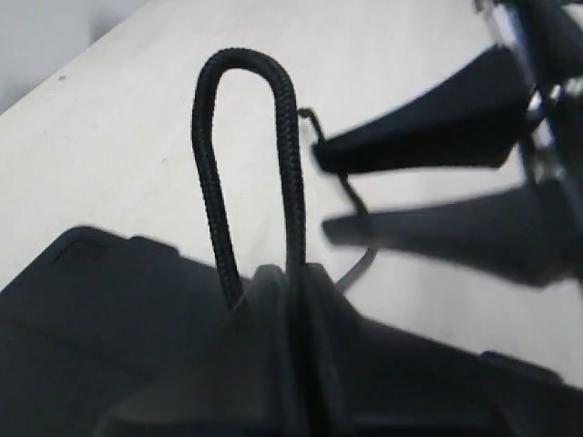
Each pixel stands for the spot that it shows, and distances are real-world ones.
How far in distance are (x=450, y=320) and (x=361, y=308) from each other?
0.169ft

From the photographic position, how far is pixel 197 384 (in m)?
0.06

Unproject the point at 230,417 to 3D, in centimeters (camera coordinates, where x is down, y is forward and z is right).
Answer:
(2.6, 5.3, -0.7)

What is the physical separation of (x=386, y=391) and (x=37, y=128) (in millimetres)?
419

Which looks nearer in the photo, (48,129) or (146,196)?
(146,196)

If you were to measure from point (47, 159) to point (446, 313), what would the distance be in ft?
1.05

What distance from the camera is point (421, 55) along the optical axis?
537 millimetres

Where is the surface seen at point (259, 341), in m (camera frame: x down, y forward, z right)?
(0.025, 0.078, -0.005)

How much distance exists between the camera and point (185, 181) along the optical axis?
34.8 centimetres

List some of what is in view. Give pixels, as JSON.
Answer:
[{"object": "black cord", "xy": [284, 137]}]

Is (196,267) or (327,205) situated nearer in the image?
(196,267)

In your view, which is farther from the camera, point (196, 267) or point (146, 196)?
point (146, 196)

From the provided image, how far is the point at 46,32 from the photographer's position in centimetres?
46.1

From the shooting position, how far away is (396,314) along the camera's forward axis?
0.26 m

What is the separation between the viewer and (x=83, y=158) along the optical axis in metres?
0.37

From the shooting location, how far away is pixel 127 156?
371mm

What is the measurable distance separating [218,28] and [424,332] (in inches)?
18.35

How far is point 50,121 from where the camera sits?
0.41 m
